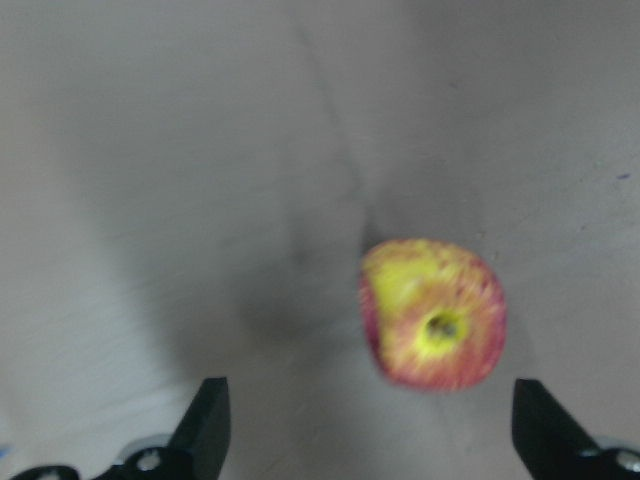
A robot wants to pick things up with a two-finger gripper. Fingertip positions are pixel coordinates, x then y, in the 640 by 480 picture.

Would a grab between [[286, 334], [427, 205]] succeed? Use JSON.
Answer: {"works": false, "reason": "slips"}

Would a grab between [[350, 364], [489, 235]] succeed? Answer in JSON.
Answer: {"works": true}

